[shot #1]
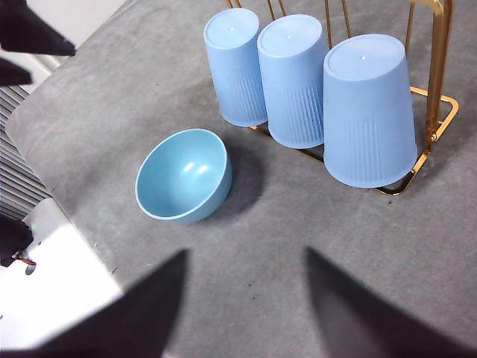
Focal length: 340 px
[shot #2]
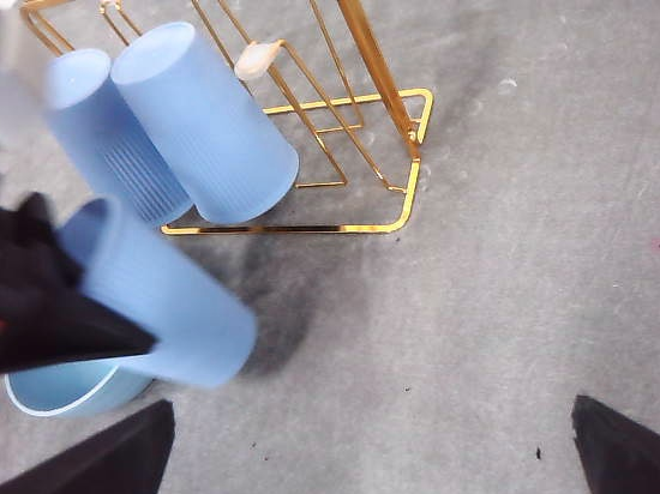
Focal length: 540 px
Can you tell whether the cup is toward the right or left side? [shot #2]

left

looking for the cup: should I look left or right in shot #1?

right

